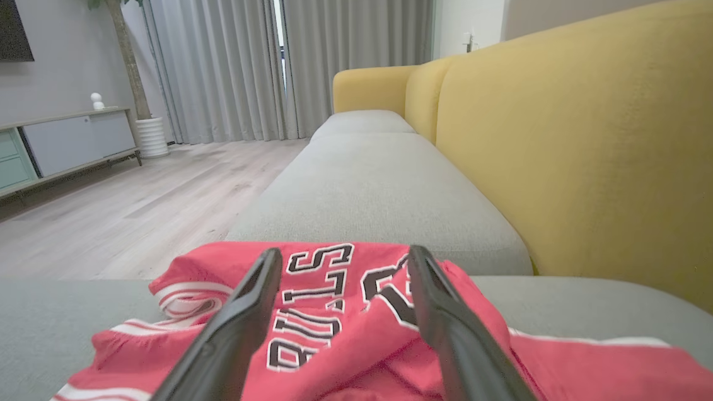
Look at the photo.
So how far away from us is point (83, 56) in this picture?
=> 249 centimetres
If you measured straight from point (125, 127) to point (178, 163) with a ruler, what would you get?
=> 48 centimetres
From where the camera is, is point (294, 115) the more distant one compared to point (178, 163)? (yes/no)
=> yes
